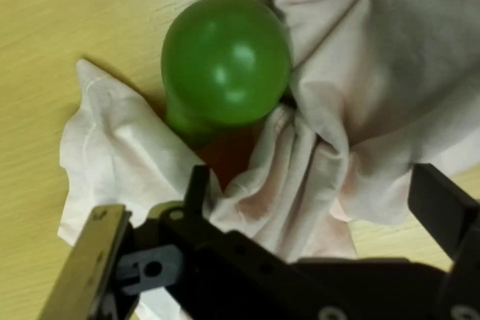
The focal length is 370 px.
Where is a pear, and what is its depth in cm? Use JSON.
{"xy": [227, 61], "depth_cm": 16.0}
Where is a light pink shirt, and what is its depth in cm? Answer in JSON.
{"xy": [367, 84], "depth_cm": 19.1}
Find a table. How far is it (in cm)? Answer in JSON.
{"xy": [1, 123], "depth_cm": 25.8}
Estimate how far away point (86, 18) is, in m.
0.225
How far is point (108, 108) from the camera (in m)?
0.223
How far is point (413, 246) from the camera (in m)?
0.275
